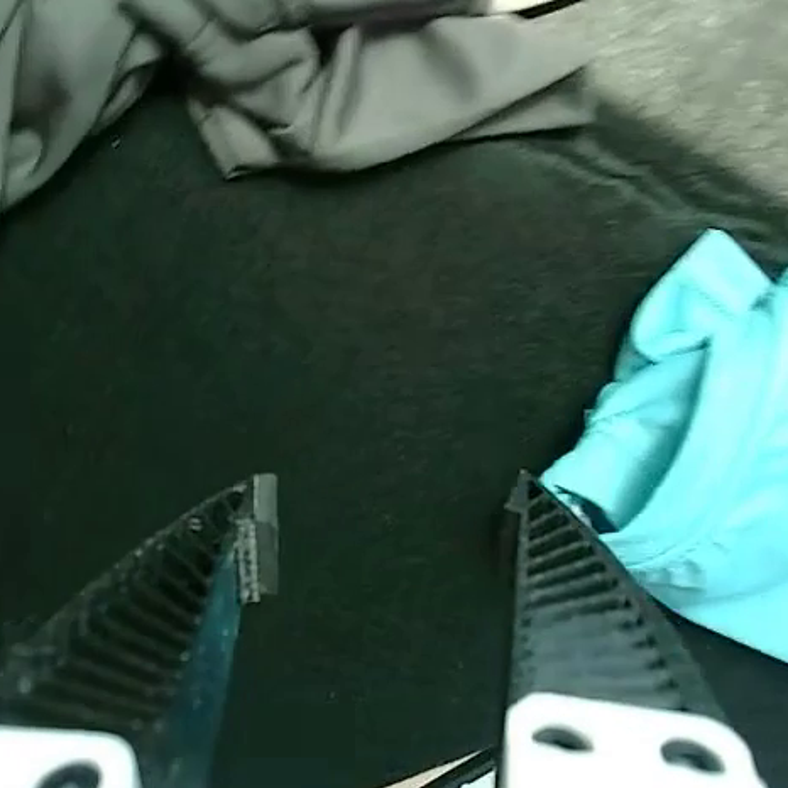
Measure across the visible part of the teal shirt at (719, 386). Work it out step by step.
True size ≈ 13.3 cm
Edge pixels: (719, 232), (719, 631)
Apparent size = 631 - 232 = 399 px
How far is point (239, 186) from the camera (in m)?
0.248
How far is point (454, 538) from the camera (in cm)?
26.3
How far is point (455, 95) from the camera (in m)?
0.233
